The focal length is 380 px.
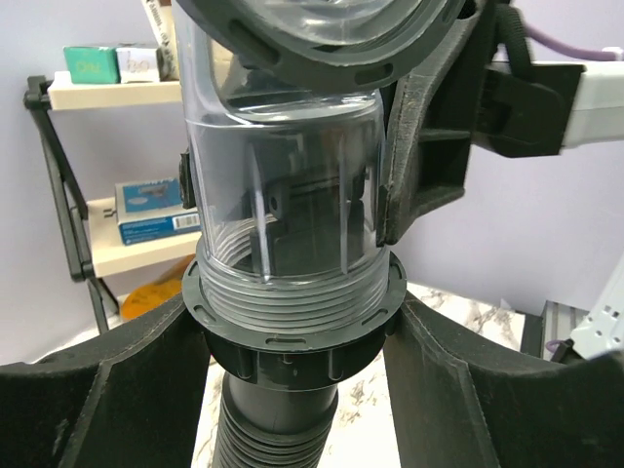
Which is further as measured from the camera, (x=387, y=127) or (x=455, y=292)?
(x=455, y=292)

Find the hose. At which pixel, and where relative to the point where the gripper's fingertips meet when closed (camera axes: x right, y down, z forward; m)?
(278, 439), offset (-0.006, 0.047, -0.024)

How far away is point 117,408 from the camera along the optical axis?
2.84 inches

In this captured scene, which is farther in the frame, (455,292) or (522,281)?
(455,292)

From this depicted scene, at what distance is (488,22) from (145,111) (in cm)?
71.9

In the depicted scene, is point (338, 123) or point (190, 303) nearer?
point (338, 123)

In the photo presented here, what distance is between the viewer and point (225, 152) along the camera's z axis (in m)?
0.085

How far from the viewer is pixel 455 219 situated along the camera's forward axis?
2.586ft

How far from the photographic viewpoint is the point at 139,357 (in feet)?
0.266

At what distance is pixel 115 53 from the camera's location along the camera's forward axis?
1.519 feet

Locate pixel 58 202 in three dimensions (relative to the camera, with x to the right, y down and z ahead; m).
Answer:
(-0.335, -0.048, 0.494)

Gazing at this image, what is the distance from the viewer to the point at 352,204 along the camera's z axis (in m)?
0.095

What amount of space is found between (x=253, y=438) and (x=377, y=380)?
1.683 feet

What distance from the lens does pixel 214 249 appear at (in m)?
0.100

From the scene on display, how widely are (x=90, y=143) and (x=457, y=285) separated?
78.0cm

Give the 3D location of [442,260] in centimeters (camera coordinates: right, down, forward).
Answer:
(28.2, 4.9, 84.3)

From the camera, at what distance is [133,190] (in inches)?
24.71
